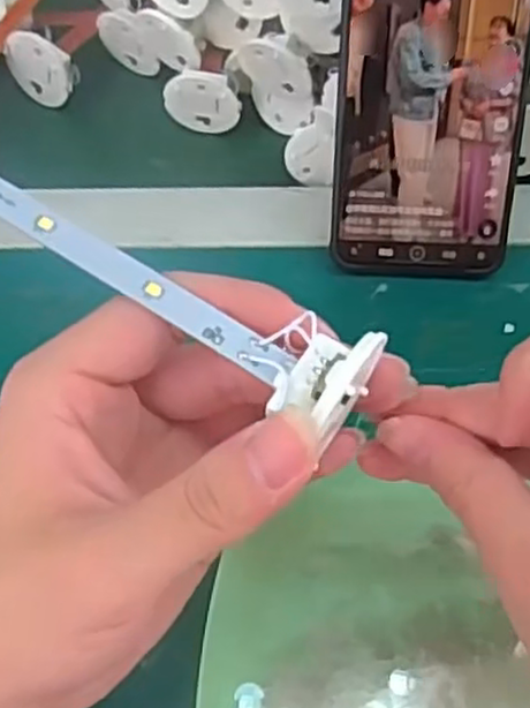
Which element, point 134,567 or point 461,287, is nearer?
point 134,567

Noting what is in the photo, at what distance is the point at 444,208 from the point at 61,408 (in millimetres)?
223

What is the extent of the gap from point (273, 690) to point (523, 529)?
116mm

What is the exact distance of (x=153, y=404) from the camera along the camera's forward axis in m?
0.22

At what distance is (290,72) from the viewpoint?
1.336 feet

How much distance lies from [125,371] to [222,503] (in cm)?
4.9

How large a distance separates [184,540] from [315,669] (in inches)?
5.16

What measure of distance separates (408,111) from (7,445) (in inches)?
9.06

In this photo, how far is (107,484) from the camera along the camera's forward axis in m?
0.20

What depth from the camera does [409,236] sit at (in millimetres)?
372

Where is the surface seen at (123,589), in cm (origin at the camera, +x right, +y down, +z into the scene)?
(-3.0, 5.1, 17.3)

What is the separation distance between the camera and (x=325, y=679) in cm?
27.7

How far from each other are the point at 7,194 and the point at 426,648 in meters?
0.20

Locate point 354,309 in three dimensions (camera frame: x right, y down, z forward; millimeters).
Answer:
(40, -19, 373)

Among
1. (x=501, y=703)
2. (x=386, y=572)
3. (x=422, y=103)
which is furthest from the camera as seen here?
(x=422, y=103)

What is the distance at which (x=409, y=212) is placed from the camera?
369 mm

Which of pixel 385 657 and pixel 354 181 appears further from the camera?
pixel 354 181

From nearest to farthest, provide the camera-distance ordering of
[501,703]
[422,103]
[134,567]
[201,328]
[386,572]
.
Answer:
[134,567] → [201,328] → [501,703] → [386,572] → [422,103]

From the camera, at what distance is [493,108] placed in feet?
1.15

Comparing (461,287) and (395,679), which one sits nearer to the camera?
(395,679)

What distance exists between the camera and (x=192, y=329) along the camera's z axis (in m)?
0.20

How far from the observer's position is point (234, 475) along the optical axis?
0.17 m

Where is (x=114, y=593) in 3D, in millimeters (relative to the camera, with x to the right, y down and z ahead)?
(-32, 51, 172)
